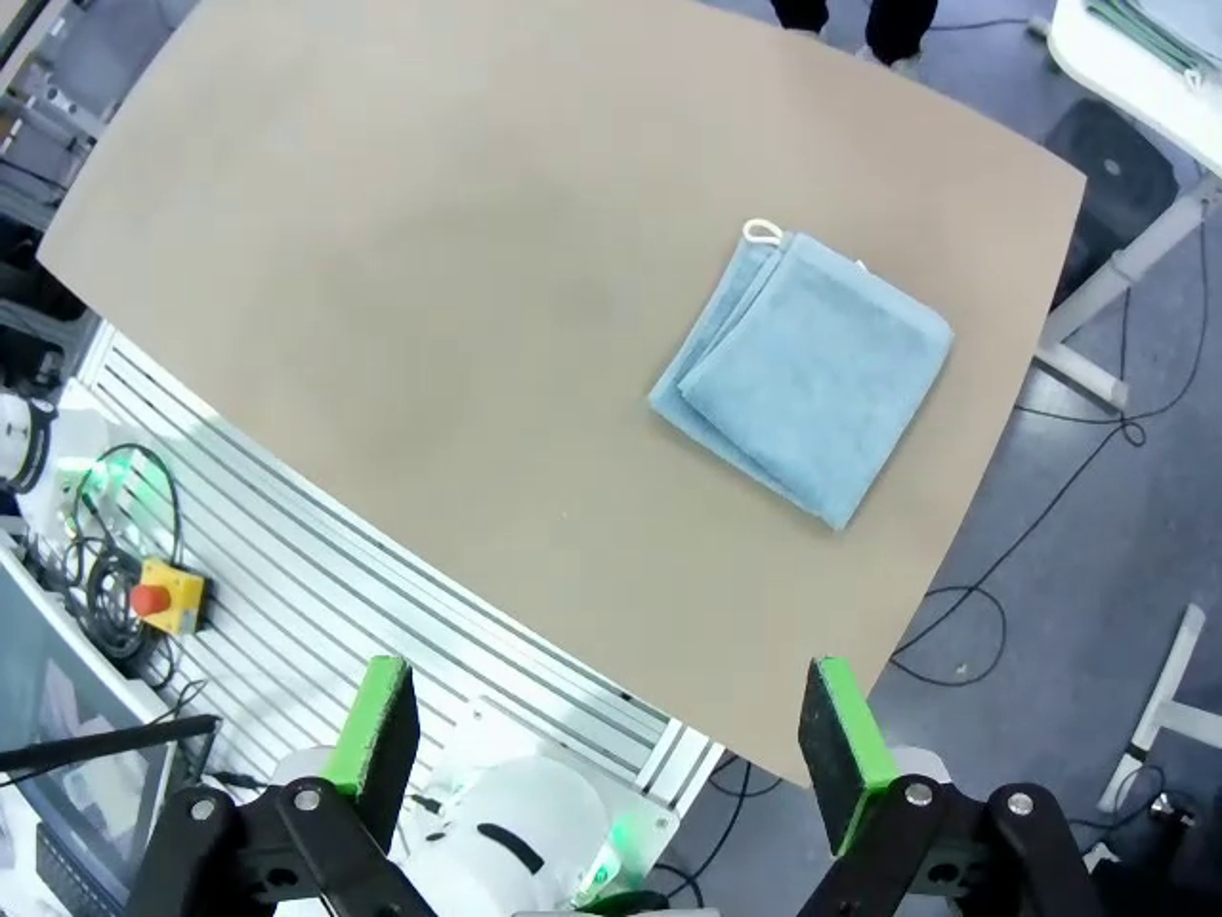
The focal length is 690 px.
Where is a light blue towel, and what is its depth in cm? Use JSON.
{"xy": [804, 371], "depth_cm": 50.3}
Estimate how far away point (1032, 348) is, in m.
0.49
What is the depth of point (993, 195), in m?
0.51
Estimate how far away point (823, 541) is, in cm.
50.3
